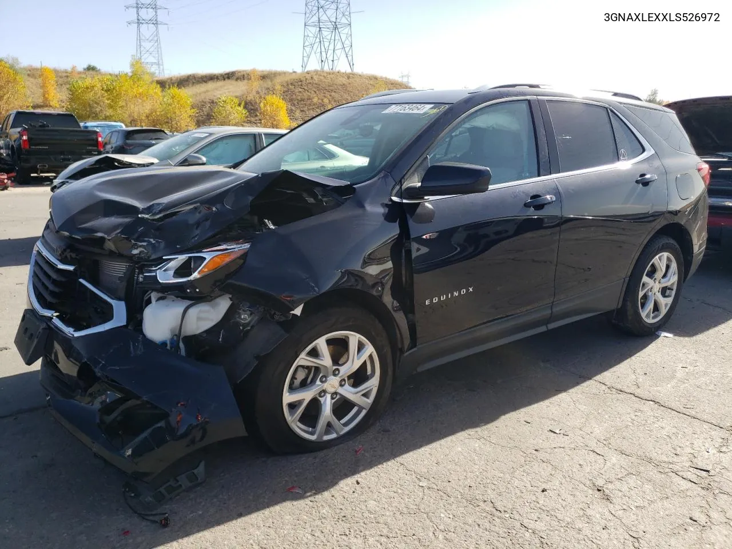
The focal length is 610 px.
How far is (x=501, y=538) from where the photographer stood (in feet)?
8.29

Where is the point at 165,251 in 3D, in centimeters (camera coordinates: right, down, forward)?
(-89, -10, 271)

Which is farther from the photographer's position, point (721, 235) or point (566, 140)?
point (721, 235)

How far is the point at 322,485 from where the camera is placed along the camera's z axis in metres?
2.87

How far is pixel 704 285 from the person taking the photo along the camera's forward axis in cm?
678

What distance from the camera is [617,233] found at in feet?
14.3

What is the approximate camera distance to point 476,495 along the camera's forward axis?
2.82m

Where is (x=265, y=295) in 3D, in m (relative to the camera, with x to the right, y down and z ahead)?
(-0.45, 0.10, 2.71)

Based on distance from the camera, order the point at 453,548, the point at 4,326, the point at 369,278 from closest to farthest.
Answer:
the point at 453,548 → the point at 369,278 → the point at 4,326

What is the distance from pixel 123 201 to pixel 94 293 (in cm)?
49

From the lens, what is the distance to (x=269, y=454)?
3.02 meters

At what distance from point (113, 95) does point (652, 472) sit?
52618 millimetres

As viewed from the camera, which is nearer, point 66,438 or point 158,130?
point 66,438

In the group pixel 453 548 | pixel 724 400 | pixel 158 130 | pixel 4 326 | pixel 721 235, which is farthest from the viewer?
pixel 158 130

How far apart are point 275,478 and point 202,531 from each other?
1.51ft

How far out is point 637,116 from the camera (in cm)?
482

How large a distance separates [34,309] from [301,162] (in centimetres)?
177

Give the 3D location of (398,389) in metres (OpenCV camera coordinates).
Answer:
(0.21, 0.74, 3.94)

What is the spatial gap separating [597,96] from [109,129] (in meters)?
28.8

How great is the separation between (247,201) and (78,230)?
2.93ft

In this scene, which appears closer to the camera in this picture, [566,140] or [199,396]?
[199,396]

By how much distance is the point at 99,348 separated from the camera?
8.87 feet

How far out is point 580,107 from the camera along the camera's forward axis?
4348 mm
